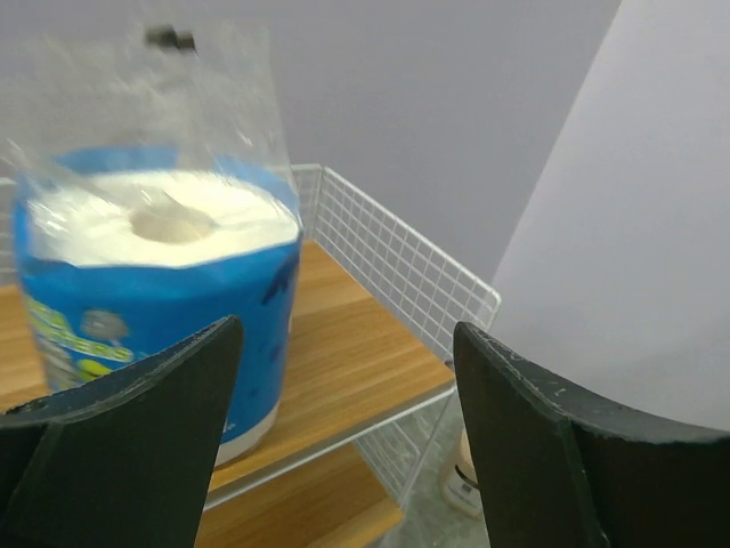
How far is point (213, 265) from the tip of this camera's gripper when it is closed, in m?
0.049

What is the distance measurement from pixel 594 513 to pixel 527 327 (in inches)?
31.04

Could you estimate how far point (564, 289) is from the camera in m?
0.736

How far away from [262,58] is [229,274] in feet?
0.974

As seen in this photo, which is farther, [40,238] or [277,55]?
[277,55]

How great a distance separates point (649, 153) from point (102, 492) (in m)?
0.716

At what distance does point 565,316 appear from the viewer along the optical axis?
743mm

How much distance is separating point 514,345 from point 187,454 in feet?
2.621

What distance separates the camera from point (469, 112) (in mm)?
569

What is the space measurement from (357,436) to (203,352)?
0.527ft

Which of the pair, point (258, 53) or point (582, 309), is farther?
point (582, 309)

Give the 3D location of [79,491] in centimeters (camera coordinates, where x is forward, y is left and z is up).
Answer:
(6.7, 4.3, -3.2)

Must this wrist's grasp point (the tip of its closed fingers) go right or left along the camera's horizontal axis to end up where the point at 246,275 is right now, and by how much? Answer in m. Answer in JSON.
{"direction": "left", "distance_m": 0.035}

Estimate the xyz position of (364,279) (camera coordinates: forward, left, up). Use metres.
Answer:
(0.373, -0.001, -0.002)

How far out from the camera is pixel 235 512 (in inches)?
13.89

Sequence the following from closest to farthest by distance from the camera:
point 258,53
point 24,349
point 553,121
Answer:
point 24,349 < point 258,53 < point 553,121

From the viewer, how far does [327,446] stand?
9.56 inches

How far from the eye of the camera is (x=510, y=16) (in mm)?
520

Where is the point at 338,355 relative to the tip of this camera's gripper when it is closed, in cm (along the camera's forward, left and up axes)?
(14.2, 1.1, -3.4)

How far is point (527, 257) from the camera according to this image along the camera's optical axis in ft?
2.554

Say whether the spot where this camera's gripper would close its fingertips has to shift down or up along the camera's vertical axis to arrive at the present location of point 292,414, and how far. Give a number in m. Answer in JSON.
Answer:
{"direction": "down", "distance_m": 0.058}

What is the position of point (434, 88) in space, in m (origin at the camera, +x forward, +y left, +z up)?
(0.515, -0.082, 0.218)

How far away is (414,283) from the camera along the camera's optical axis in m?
0.330

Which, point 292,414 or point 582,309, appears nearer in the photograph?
point 292,414

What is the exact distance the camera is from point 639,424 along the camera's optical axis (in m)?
0.066

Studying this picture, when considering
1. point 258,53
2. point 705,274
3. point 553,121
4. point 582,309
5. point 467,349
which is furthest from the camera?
point 582,309
